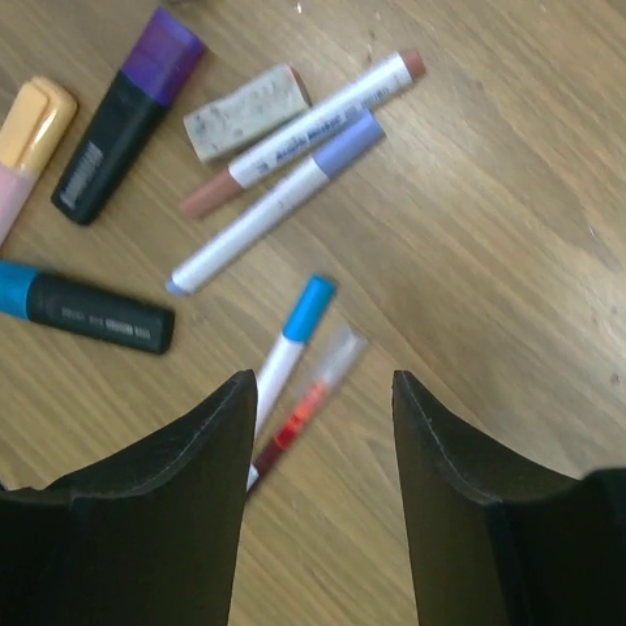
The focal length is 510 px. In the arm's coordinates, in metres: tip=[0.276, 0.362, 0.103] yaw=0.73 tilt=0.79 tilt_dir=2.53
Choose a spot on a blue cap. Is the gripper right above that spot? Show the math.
Blue cap: pixel (316, 299)
Where the gripper would land: (373, 338)
Offset right in the image ~ -0.025 m
Offset up in the image ~ 0.018 m
Image right, in the arm's axes = (cos(yaw), sin(yaw)) = (cos(0.73), sin(0.73)) = (0.745, 0.667)
Image up, in the arm's axes = (-sin(yaw), cos(yaw)) = (-0.667, 0.745)
Move = offset right * image right + offset up * image up = -0.025 * (0.745, 0.667) + 0.018 * (-0.667, 0.745) = (-0.031, -0.003) m
Goal = tip + move = (0.276, 0.362) + (-0.031, -0.003) = (0.245, 0.359) m
Length of the move = sqrt((-0.031)**2 + (-0.003)**2) = 0.031 m
Lined up (within 0.02 m)? 0.031 >= 0.02, so no
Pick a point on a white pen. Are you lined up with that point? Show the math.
White pen: pixel (312, 175)
Where the gripper would land: (373, 338)
Offset right in the image ~ -0.025 m
Offset up in the image ~ 0.072 m
Image right, in the arm's axes = (cos(yaw), sin(yaw)) = (cos(0.73), sin(0.73)) = (0.745, 0.667)
Image up, in the arm's axes = (-sin(yaw), cos(yaw)) = (-0.667, 0.745)
Move = offset right * image right + offset up * image up = -0.025 * (0.745, 0.667) + 0.072 * (-0.667, 0.745) = (-0.067, 0.037) m
Goal = tip + move = (0.276, 0.362) + (-0.067, 0.037) = (0.209, 0.399) m
Length of the move = sqrt((-0.067)**2 + 0.037**2) = 0.077 m
Lined up (within 0.02 m)? 0.077 >= 0.02, so no
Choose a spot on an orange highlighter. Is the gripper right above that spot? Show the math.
Orange highlighter: pixel (43, 110)
Where the gripper would land: (373, 338)
Offset right in the image ~ -0.152 m
Offset up in the image ~ 0.106 m
Image right, in the arm's axes = (cos(yaw), sin(yaw)) = (cos(0.73), sin(0.73)) = (0.745, 0.667)
Image up, in the arm's axes = (-sin(yaw), cos(yaw)) = (-0.667, 0.745)
Move = offset right * image right + offset up * image up = -0.152 * (0.745, 0.667) + 0.106 * (-0.667, 0.745) = (-0.184, -0.022) m
Goal = tip + move = (0.276, 0.362) + (-0.184, -0.022) = (0.092, 0.340) m
Length of the move = sqrt((-0.184)**2 + (-0.022)**2) = 0.185 m
Lined up (within 0.02 m)? 0.185 >= 0.02, so no
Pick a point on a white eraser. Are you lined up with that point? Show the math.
White eraser: pixel (243, 116)
Where the gripper would land: (373, 338)
Offset right in the image ~ -0.054 m
Offset up in the image ~ 0.098 m
Image right, in the arm's axes = (cos(yaw), sin(yaw)) = (cos(0.73), sin(0.73)) = (0.745, 0.667)
Image up, in the arm's axes = (-sin(yaw), cos(yaw)) = (-0.667, 0.745)
Move = offset right * image right + offset up * image up = -0.054 * (0.745, 0.667) + 0.098 * (-0.667, 0.745) = (-0.106, 0.037) m
Goal = tip + move = (0.276, 0.362) + (-0.106, 0.037) = (0.170, 0.399) m
Length of the move = sqrt((-0.106)**2 + 0.037**2) = 0.112 m
Lined up (within 0.02 m)? 0.112 >= 0.02, so no
